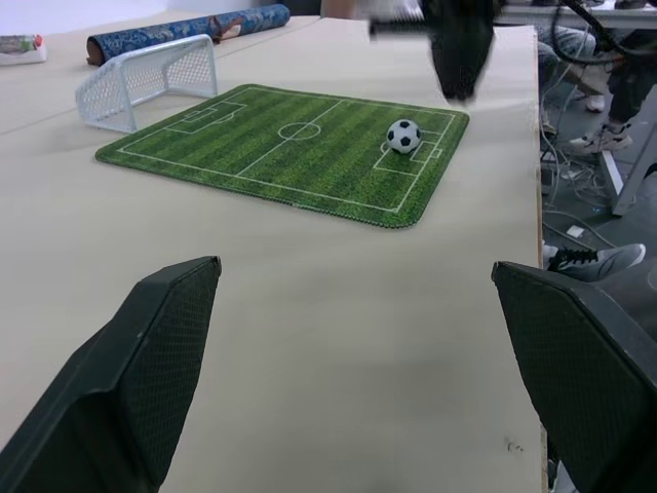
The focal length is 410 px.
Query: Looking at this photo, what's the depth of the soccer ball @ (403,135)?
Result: 27.6 centimeters
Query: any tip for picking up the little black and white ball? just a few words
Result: grip both sides gently, it may roll
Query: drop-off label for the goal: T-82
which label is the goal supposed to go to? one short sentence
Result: the goal should go to T-82.
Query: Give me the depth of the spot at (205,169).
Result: 26.5 centimeters
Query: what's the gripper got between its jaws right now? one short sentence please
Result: nothing, the jaws are open and empty.
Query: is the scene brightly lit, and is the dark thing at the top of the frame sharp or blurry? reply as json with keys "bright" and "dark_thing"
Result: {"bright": true, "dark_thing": "blurry"}
